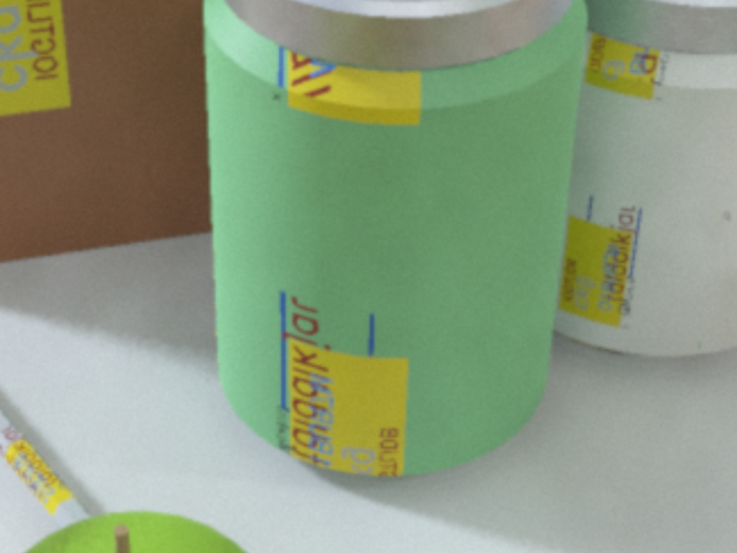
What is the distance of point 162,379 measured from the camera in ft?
1.40

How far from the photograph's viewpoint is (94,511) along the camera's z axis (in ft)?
1.28

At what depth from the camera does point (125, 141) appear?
44.7 cm

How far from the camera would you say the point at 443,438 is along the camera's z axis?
1.278 feet

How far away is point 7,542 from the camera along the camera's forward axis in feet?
1.26

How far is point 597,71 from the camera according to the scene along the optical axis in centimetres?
38.6
